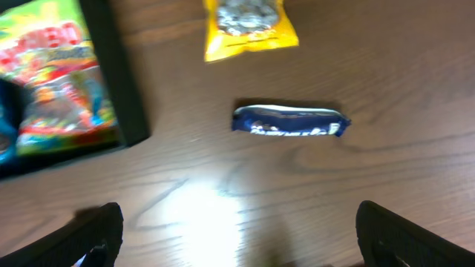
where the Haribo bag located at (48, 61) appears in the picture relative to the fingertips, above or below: above
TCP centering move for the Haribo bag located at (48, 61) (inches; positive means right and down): [-8, -1]
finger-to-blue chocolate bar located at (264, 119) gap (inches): 8
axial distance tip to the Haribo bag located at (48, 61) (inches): 7
